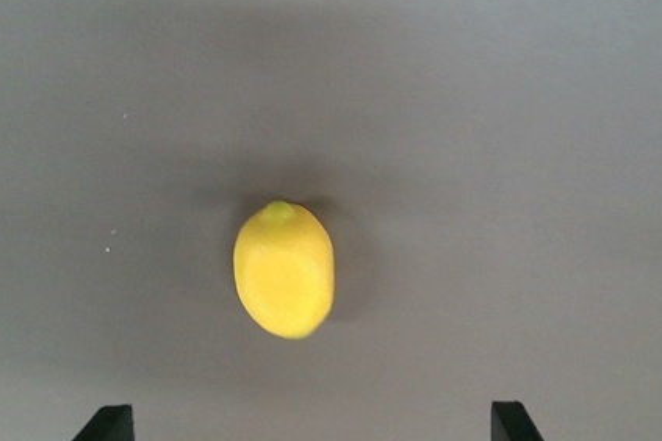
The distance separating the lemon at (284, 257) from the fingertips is 8in.
